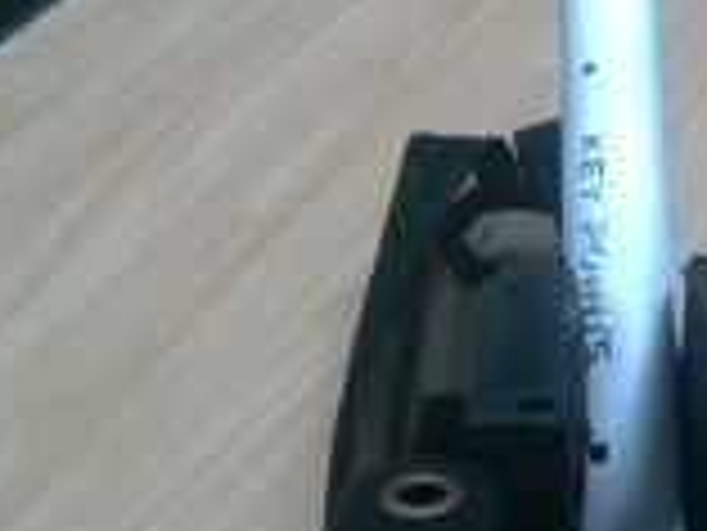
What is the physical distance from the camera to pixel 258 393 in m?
0.34

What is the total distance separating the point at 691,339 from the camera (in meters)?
0.09

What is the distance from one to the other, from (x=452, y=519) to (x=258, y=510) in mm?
247

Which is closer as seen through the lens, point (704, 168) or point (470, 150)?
point (470, 150)

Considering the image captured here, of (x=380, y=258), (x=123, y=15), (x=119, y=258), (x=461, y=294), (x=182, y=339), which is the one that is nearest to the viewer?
(x=380, y=258)

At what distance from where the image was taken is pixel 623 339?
9.7cm

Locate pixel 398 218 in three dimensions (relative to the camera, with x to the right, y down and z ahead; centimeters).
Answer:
(1.4, -1.3, 28.2)

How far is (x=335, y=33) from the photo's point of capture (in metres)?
0.45

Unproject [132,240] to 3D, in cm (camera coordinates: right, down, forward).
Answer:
(-8.2, -0.9, 39.7)

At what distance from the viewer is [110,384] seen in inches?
13.98

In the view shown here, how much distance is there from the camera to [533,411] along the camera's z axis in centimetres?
7.7

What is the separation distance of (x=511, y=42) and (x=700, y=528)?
0.35 m

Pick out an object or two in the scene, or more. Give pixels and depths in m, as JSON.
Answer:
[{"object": "slim silver marker", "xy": [614, 155], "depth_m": 0.109}]

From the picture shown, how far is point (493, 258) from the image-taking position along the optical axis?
1.125 feet

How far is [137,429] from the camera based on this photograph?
13.37 inches

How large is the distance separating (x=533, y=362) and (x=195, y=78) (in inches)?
15.35

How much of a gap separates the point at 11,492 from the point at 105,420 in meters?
0.04

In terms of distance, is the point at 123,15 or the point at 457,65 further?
the point at 123,15
